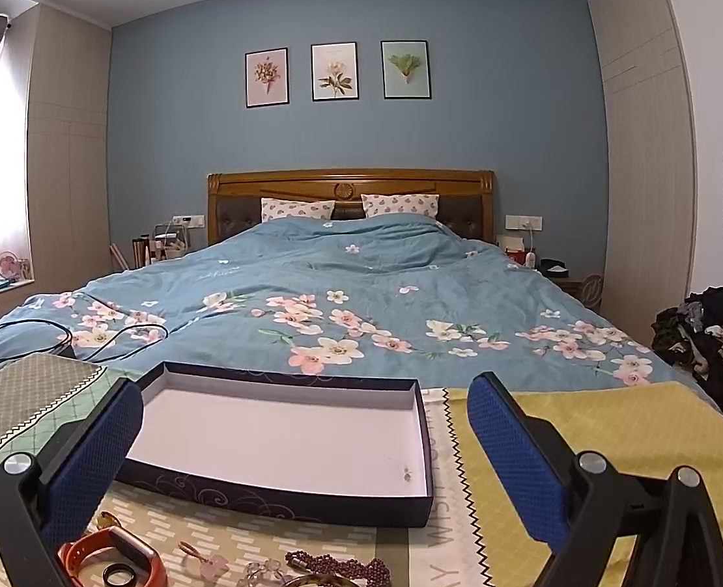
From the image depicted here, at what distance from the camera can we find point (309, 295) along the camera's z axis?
3.308 feet

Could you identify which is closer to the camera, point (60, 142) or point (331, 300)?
point (331, 300)

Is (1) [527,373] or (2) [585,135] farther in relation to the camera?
(2) [585,135]

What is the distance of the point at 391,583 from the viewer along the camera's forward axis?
0.666 ft

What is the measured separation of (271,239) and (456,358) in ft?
4.806

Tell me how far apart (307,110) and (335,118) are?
185mm

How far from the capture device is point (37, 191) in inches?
72.57

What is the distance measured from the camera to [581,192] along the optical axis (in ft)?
7.498

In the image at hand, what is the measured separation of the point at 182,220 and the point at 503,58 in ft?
8.006

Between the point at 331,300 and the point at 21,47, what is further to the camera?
the point at 21,47

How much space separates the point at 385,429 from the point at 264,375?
14.7 centimetres

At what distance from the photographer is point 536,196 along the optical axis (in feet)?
7.630

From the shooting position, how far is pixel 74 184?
2184 millimetres

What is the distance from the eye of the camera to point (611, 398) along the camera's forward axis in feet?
1.320

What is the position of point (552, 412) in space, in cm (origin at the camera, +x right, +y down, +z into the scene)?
(21.2, 13.1, 39.1)

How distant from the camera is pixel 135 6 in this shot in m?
2.001

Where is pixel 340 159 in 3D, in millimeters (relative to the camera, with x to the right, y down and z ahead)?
(-118, -825, 2381)
